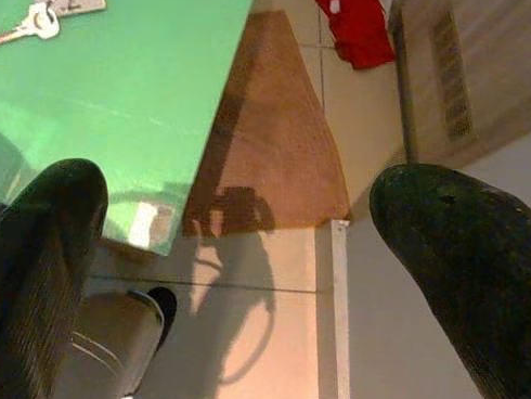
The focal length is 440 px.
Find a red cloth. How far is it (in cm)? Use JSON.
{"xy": [359, 31], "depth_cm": 92.4}
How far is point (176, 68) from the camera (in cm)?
31.3
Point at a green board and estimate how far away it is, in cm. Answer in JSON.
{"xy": [118, 92], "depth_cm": 30.0}
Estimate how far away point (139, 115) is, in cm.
29.6
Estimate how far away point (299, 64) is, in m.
0.927
